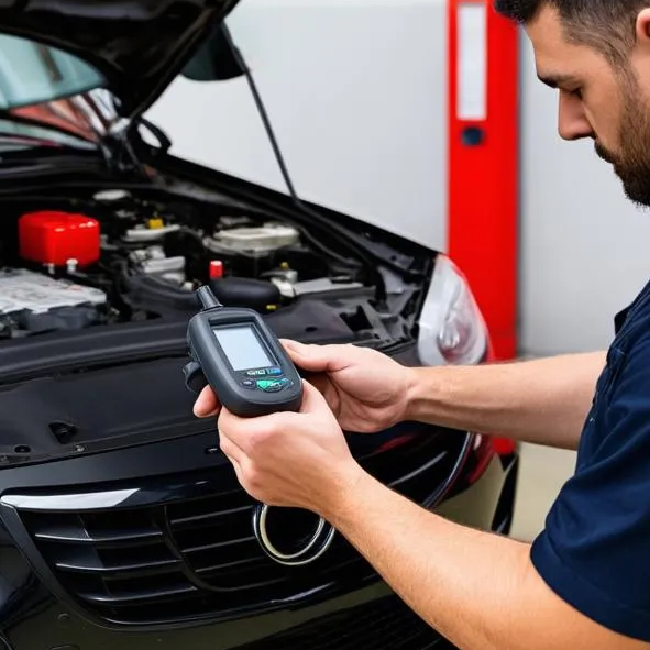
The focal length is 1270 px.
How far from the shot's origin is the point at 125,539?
169 centimetres

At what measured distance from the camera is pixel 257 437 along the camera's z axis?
4.22 ft

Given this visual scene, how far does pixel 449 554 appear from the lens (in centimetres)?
119

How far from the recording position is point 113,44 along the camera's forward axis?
2.71 metres

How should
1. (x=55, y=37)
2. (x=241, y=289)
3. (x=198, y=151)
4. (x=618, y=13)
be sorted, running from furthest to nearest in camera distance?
(x=198, y=151), (x=55, y=37), (x=241, y=289), (x=618, y=13)

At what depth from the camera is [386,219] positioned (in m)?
4.86

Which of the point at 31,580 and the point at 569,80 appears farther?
the point at 31,580

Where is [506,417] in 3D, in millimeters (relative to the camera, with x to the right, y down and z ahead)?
(245, 125, 1713)

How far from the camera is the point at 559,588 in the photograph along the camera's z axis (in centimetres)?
107

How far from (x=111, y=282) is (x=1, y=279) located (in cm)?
20

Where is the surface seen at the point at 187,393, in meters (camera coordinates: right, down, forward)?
(-0.20, 0.10, 1.86)

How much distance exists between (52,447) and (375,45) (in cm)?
325

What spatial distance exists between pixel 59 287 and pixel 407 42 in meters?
2.75

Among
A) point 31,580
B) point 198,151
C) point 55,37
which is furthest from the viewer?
point 198,151

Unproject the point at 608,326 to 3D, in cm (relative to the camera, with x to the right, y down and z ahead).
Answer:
(105, 0, 470)

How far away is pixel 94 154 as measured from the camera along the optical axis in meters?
2.78

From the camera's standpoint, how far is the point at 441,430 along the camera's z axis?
203 centimetres

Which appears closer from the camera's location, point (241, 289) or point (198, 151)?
point (241, 289)

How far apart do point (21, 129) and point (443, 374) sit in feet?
4.53

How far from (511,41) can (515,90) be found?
19 cm

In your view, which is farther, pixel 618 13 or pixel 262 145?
pixel 262 145

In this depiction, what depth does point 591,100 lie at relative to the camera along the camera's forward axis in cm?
116

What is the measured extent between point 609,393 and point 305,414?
320 mm
